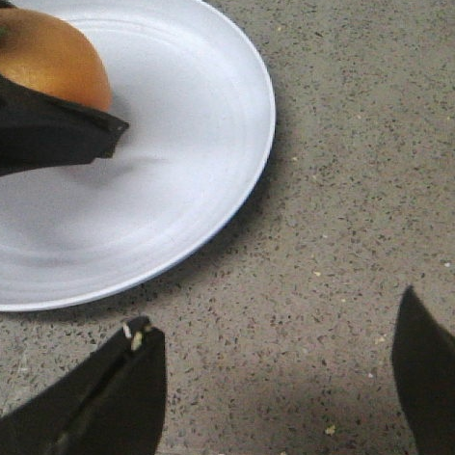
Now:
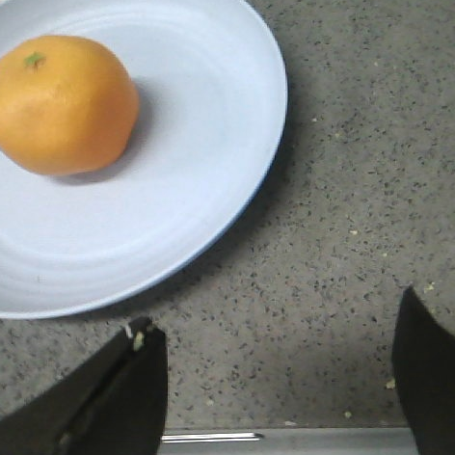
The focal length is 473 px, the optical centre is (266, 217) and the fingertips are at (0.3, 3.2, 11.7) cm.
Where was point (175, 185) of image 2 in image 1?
[147, 197]
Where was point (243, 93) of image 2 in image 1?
[230, 119]
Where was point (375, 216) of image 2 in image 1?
[339, 261]
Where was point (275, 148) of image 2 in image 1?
[256, 177]
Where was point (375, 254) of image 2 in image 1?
[334, 299]
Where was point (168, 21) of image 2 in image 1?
[165, 38]
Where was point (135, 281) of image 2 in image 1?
[91, 288]
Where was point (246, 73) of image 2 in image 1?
[236, 101]
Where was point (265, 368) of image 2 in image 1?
[208, 397]
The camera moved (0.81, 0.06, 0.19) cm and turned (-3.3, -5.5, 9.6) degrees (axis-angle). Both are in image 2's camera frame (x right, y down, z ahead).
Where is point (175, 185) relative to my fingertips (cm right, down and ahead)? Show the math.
In image 1: (147, 197)
Lens distortion: small
Corrected for the turn = (147, 197) rotated by (3.3, 5.5, -9.6) degrees = (190, 186)
Disparity in x = 190 - 175 = 15 px
Pixels from centre = 190 - 266 = -76 px
Depth = (focal length * move right - pixels from centre * move ahead) / disparity = (473 * 0.81 - (-76) * 0.19) / 15 = (383.13 - (-14.44)) / 15 = 397.57 / 15 = 26.5 cm
Right of the camera = (x - centre x) * depth / focal length = (175 - 266) * 26.5 / 473 = -5.1 cm
Down from the camera = (y - centre y) * depth / focal length = (185 - 217) * 26.5 / 473 = -1.8 cm
Offset = (right, down, depth) - fingertips = (-5.1, -1.8, 26.5) - (0.3, 3.2, 11.7) = (-5.4, -5.0, 14.8) cm
Is that point where the fingertips would close? no
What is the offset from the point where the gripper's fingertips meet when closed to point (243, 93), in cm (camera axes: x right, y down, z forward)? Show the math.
In image 1: (230, 119)
Lens distortion: small
Corrected for the turn = (230, 119) rotated by (3.3, 5.5, -9.6) degrees = (257, 94)
Disparity in x = 257 - 243 = 14 px
Pixels from centre = 257 - 266 = -9 px
Depth = (focal length * move right - pixels from centre * move ahead) / disparity = (473 * 0.81 - (-9) * 0.19) / 14 = (383.13 - (-1.71)) / 14 = 384.84 / 14 = 27.5 cm
Right of the camera = (x - centre x) * depth / focal length = (243 - 266) * 27.5 / 473 = -1.3 cm
Down from the camera = (y - centre y) * depth / focal length = (93 - 217) * 27.5 / 473 = -7.2 cm
Offset = (right, down, depth) - fingertips = (-1.3, -7.2, 27.5) - (0.3, 3.2, 11.7) = (-1.6, -10.4, 15.8) cm
Is that point where the fingertips would close? no
